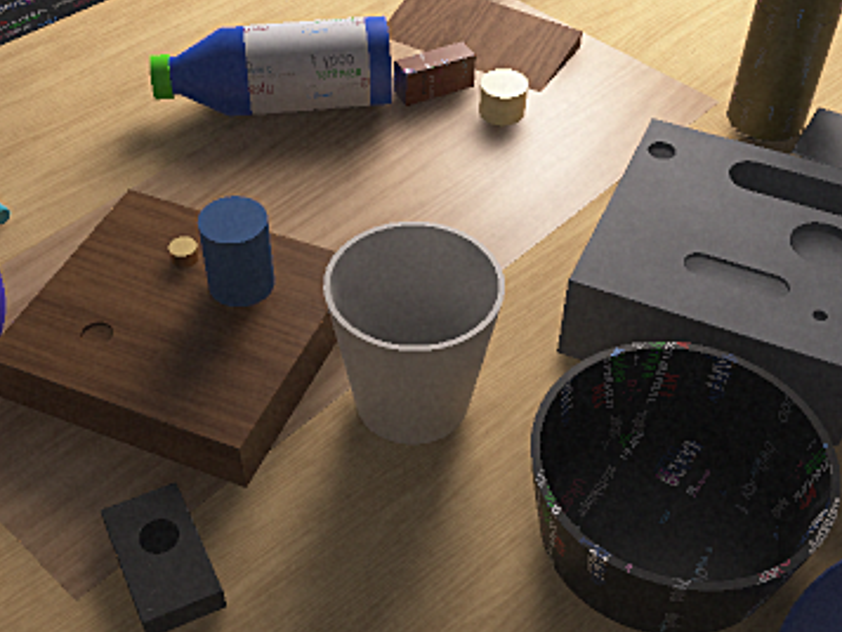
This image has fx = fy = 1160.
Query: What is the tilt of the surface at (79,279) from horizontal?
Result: Approx. 0 degrees
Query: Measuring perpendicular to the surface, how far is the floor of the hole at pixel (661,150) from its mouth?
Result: Approx. 0.5 cm
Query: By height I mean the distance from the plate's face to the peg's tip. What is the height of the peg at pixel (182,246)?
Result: Approx. 1.0 cm
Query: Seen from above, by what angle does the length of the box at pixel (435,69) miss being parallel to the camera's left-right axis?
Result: Approx. 26 degrees
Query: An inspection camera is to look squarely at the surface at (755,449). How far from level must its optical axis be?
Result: Approx. 10 degrees
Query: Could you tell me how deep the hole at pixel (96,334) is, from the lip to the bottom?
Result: Approx. 0.3 cm
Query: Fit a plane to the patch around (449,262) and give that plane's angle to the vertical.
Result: Approx. 9 degrees
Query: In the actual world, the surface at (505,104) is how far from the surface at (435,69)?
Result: Approx. 5.8 cm
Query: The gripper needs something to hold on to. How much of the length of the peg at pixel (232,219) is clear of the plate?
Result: Approx. 4.9 cm
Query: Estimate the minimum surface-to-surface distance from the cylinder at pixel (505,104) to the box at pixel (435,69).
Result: Approx. 1.7 cm
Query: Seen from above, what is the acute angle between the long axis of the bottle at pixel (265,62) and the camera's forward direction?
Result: Approx. 81 degrees
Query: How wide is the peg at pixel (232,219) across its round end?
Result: Approx. 3.8 cm
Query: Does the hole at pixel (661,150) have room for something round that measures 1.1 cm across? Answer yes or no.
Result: Yes
